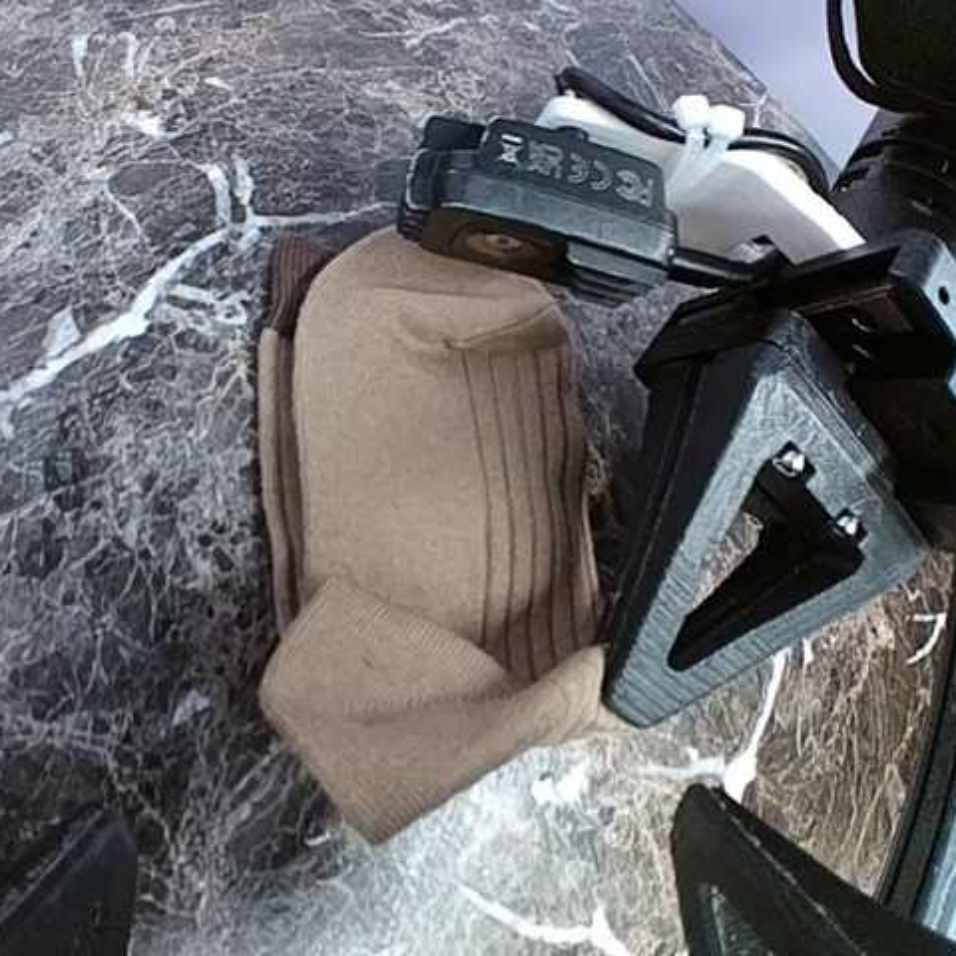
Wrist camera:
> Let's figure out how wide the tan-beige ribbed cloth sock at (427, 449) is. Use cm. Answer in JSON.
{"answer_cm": 7.7}
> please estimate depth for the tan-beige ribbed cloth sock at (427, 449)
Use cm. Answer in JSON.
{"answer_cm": 15.9}
